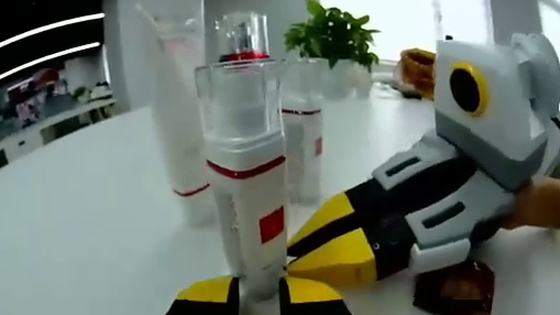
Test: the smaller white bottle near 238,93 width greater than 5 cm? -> no
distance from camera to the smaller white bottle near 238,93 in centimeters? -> 7.6 cm
